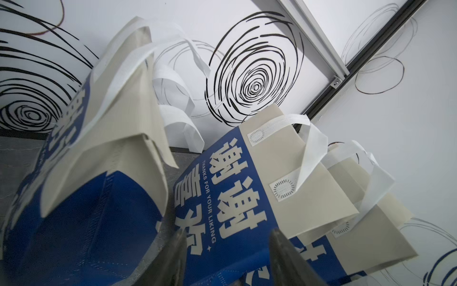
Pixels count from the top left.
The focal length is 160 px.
How far forward of the tool tip is the bag at pixel <257, 184>, along the tool axis (centimetres)? Round it.

11 centimetres

Figure out whether the bag at pixel <257, 184> lies left or right of the hand.

right

